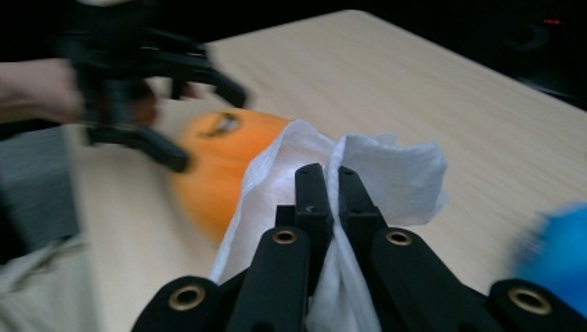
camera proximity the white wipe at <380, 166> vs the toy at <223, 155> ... white wipe
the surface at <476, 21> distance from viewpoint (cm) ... 148.5
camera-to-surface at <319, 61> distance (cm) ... 50.5
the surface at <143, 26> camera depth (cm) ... 23.8
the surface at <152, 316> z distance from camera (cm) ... 5.3
